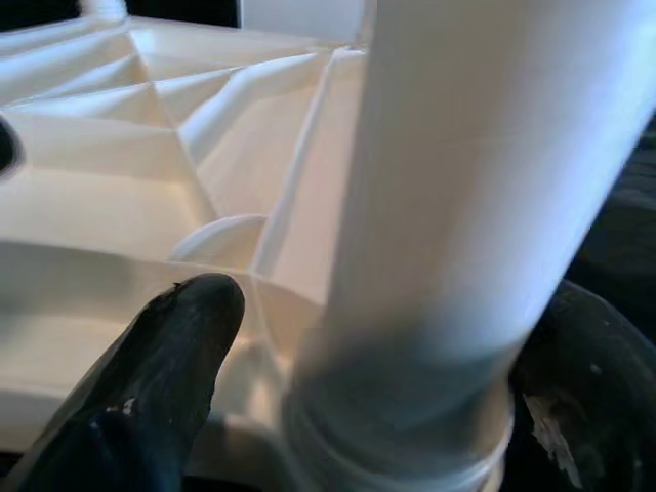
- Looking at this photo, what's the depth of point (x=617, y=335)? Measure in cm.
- It's about 6.4 centimeters away.
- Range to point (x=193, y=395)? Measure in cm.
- 7.1 centimeters.
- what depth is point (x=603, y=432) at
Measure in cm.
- It's 6.2 centimeters away.
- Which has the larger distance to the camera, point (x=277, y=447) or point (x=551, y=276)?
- Point (x=277, y=447) is further.
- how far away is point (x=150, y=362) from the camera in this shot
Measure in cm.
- I'd estimate 6.4 centimeters.
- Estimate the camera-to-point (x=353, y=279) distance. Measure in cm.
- 6.9 centimeters or so.
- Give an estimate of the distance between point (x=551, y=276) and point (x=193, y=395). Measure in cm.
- It's about 6.3 centimeters.
